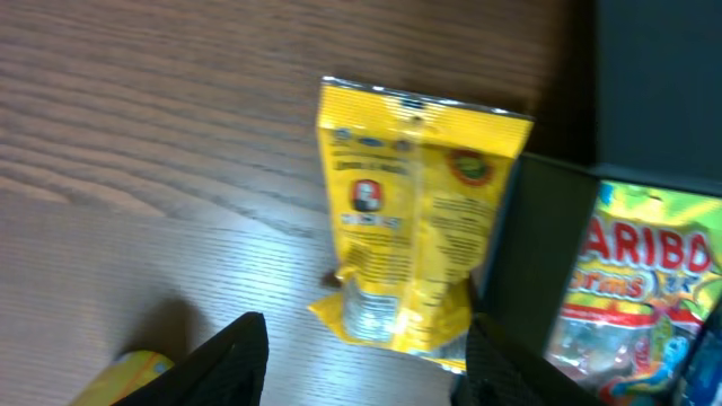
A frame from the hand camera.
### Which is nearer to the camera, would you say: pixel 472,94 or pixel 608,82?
pixel 608,82

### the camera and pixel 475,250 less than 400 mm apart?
yep

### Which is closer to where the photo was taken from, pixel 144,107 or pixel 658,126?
pixel 658,126

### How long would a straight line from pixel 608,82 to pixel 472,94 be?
about 76 mm

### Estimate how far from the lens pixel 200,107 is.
about 214 mm

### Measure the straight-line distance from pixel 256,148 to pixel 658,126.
about 197 mm

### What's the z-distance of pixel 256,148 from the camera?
about 220 mm

